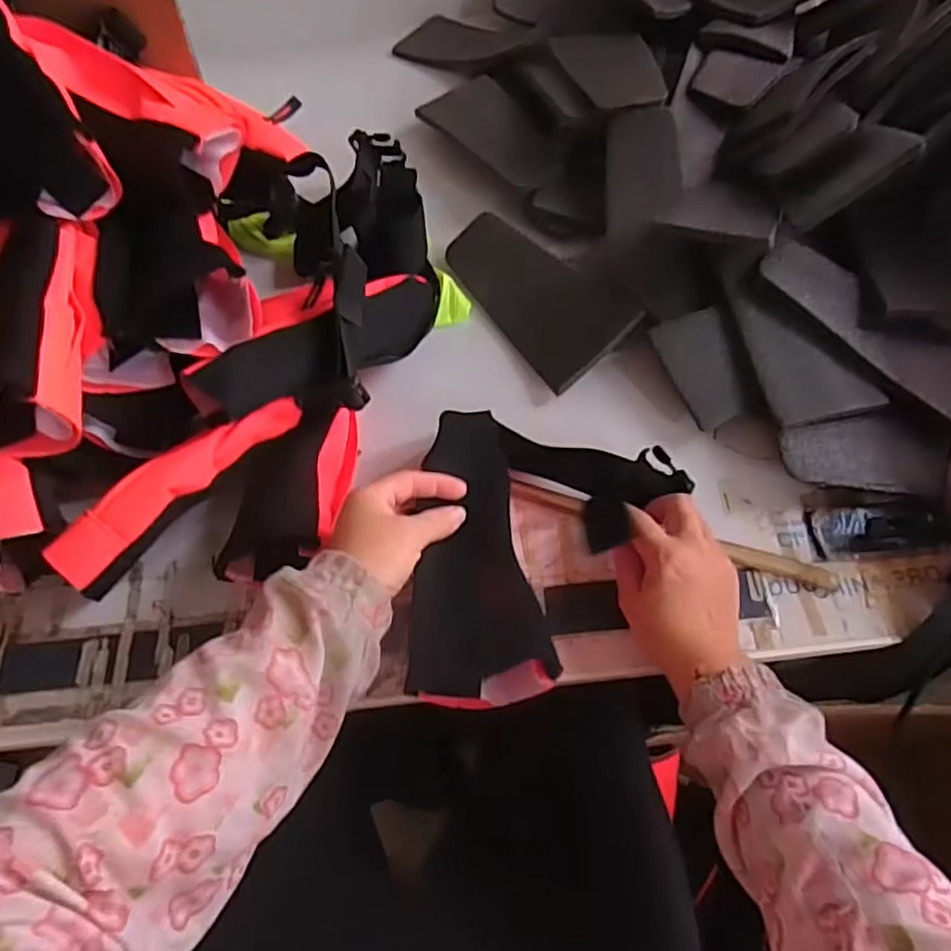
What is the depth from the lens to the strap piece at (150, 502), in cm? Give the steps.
Edges: (63, 579), (291, 400)
Physical size across the view ≈ 21.6 cm
Size in the image = √((291 - 63)² + (579 - 400)²) = 290 px
Focal length ≈ 660 px
Depth = focal length × physical size / size in the image = 660 × 21.6 / 290 = 49.2 cm
